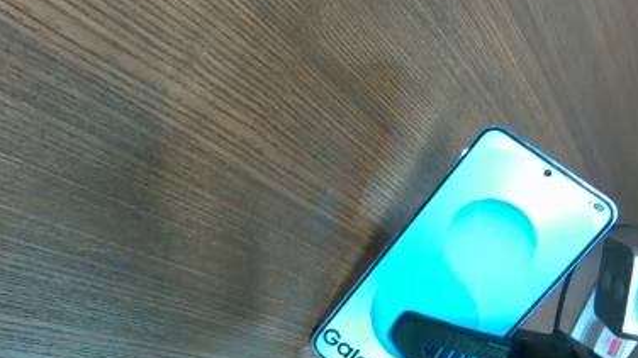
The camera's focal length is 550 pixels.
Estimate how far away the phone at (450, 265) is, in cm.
25.3
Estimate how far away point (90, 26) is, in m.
0.168
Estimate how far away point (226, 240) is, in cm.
23.1
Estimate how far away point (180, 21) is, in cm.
18.6
